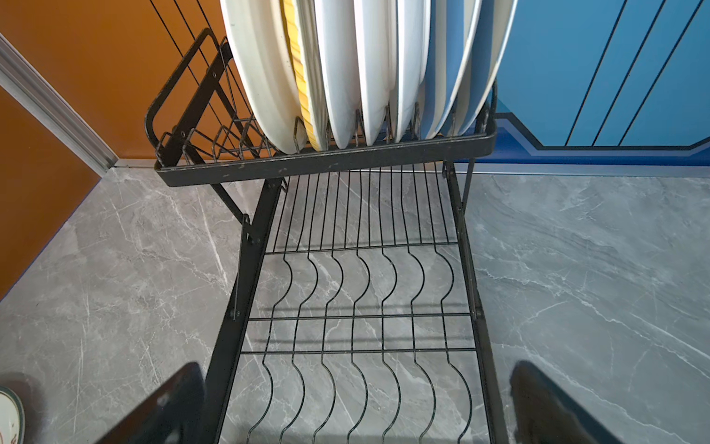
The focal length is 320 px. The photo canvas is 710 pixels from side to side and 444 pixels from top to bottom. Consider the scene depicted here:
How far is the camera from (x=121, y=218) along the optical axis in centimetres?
59.9

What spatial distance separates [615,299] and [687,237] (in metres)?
0.137

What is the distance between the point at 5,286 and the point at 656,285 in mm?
1002

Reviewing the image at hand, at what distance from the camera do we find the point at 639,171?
0.464 meters

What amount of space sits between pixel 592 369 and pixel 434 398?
17.0 centimetres

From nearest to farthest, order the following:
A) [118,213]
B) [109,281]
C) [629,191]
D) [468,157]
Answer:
[468,157], [629,191], [109,281], [118,213]

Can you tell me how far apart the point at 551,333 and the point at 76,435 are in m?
0.575

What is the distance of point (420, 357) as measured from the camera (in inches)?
14.93

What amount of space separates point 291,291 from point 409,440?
0.725 ft

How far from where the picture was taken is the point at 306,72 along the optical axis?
7.42 inches

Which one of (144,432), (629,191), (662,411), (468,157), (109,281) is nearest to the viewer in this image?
(144,432)

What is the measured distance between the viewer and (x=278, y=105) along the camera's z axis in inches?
8.51

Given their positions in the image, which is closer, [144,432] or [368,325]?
[144,432]

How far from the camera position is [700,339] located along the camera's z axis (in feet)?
1.133

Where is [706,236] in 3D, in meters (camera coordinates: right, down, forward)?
(0.448, 0.017, 0.400)

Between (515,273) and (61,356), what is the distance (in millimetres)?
636

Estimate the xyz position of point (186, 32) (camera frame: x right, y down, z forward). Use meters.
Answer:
(-0.253, -0.267, 0.461)

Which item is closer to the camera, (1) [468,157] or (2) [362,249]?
(1) [468,157]

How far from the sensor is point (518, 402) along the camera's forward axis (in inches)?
3.82

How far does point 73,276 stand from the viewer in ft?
1.771

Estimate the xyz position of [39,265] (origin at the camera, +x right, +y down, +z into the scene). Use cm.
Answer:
(-55.2, 7.0, 56.5)

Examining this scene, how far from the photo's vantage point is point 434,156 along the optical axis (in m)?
0.224

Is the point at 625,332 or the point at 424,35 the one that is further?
the point at 625,332
